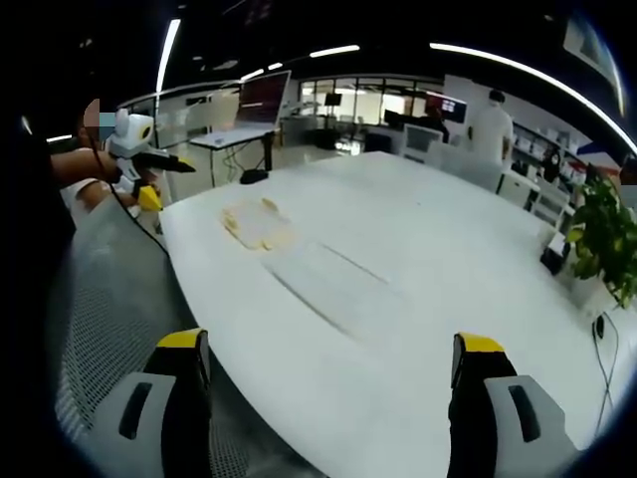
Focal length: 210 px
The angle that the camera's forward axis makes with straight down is 55 degrees.
